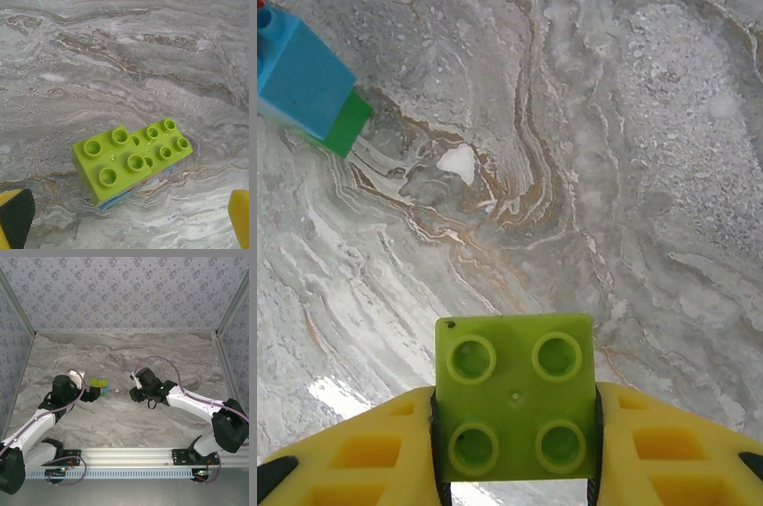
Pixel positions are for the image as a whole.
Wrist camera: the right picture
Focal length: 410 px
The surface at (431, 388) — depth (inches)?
3.5 in

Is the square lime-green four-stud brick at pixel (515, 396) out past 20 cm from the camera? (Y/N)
N

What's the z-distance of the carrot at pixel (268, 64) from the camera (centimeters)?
14.2 cm

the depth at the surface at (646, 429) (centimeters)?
7.0 cm

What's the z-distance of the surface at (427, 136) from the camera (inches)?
8.4 in

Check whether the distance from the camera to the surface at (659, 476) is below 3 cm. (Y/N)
N

